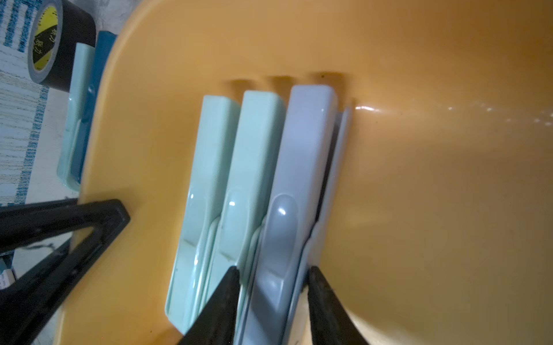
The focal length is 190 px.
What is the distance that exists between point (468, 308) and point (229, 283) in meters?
0.110

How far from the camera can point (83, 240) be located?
0.341 feet

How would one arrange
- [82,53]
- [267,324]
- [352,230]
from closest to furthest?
[267,324], [352,230], [82,53]

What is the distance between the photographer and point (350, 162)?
0.108 meters

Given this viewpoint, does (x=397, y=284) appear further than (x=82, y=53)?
No

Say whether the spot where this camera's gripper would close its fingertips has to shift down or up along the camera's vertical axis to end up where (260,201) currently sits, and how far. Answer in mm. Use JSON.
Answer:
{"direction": "up", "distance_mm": 37}

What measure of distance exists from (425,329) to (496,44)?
0.115m

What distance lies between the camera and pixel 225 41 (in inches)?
3.69

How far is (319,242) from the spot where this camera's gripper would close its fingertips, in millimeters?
29

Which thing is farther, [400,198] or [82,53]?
[82,53]

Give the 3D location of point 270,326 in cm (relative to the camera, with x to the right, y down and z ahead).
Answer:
(-0.1, 6.4, 8.6)

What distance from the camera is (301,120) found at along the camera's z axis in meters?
0.085

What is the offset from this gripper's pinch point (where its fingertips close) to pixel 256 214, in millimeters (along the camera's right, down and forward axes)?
(-9, -30, 1)

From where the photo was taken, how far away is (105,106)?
0.103 meters

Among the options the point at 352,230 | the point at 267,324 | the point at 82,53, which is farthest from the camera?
the point at 82,53

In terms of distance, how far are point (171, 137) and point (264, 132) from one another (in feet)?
0.223

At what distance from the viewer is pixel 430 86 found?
0.280 ft

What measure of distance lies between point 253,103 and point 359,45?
0.051 meters

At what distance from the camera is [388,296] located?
100 millimetres

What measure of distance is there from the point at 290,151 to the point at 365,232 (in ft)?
0.194

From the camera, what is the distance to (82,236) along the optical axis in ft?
0.342

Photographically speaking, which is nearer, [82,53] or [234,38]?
[234,38]

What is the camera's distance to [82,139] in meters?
0.189

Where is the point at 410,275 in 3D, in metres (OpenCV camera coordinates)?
(0.068, 0.048, 0.096)

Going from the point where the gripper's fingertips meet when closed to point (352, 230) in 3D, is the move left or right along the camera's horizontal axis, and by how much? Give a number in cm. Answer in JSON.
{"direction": "right", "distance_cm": 4.3}

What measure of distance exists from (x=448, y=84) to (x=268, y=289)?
0.376 feet

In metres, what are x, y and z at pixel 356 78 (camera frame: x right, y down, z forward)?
(0.040, -0.042, 0.094)
